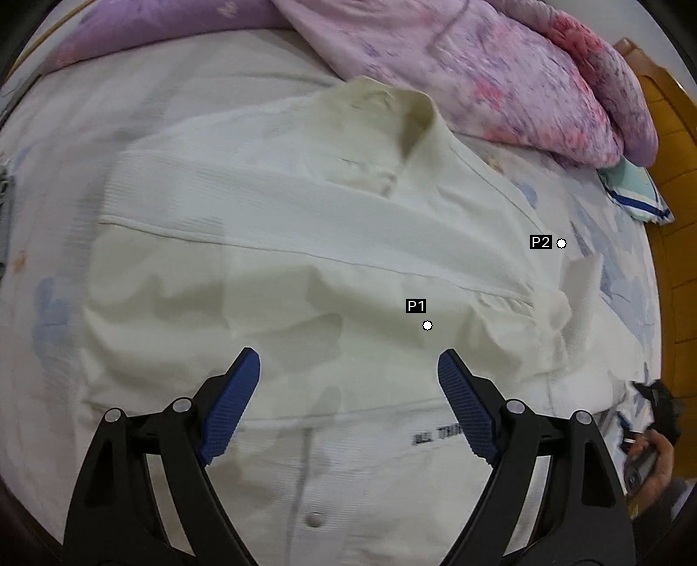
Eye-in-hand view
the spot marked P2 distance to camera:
27.1 cm
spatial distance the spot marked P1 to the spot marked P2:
24.7 cm
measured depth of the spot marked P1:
19.8 cm
